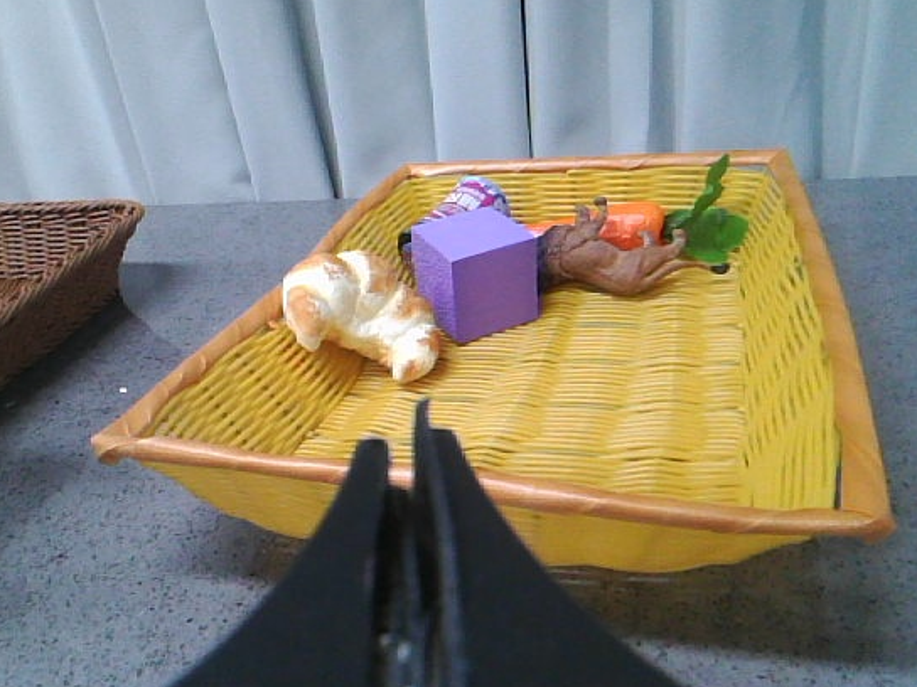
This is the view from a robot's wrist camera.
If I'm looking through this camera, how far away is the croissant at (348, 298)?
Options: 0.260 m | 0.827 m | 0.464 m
0.464 m
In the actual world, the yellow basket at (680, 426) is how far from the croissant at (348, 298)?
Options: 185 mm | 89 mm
185 mm
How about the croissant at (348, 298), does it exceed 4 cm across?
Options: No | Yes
Yes
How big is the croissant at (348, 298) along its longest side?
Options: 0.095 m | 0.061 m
0.095 m
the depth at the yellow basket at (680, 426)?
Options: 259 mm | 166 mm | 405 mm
405 mm
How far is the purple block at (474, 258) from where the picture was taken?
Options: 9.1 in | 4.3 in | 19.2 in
19.2 in
